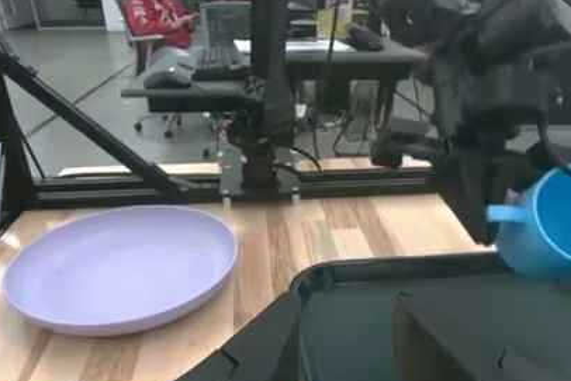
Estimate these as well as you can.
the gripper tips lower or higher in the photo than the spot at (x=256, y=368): Higher.
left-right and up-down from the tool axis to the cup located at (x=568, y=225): 22.3 cm right, then 8.1 cm down.
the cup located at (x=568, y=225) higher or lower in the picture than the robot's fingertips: Higher.
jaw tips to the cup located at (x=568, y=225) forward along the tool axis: 28.2 cm.
